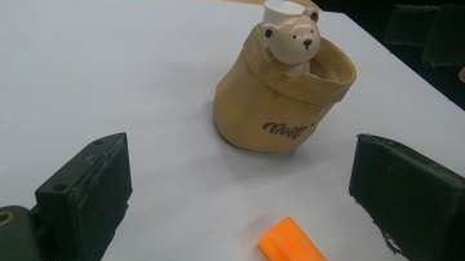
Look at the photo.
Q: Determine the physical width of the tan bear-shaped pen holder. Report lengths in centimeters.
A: 7.2 cm.
